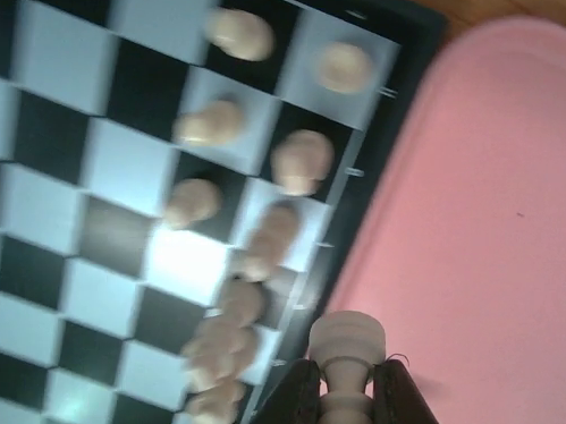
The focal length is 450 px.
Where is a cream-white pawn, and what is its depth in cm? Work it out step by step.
Location: (196, 198)
Opposite edges: (164, 212), (218, 190)
Size in the image = √((218 − 164)² + (212 − 190)²) = 58 px
Real size ≈ 2.3 cm
Distance = focal length × real size ÷ size in the image = 450 × 2.3 ÷ 58 = 17.8 cm
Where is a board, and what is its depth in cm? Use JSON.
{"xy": [98, 54], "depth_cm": 16.1}
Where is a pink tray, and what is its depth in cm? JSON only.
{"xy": [531, 245], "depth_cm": 19.0}
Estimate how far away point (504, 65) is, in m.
0.167
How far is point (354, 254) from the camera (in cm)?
18.3
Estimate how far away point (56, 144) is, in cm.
17.3
